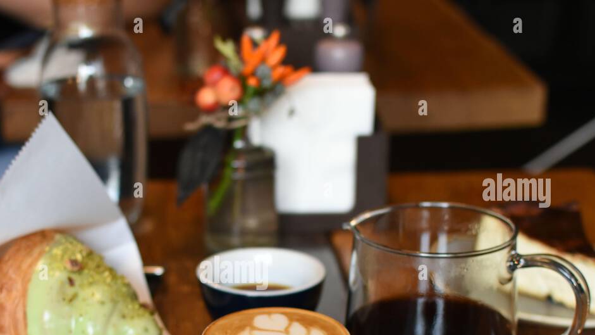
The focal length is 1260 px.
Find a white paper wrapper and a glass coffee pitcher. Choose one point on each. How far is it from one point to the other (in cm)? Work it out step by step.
White paper wrapper: pixel (36, 208), depth: about 88.3 cm
Glass coffee pitcher: pixel (442, 299), depth: about 79.3 cm
Difference in the image plane: about 27.8 cm
Depth difference = 88.3 - 79.3 = 9.0 cm
Total distance = sqrt(difference in the image plane^2 + depth difference^2) = sqrt(27.8^2 + 9.0^2) = 29.2 cm
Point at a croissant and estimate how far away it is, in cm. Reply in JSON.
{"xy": [53, 306], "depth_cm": 84.4}
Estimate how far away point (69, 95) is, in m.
1.140
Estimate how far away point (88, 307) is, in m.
0.850
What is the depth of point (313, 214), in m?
1.121
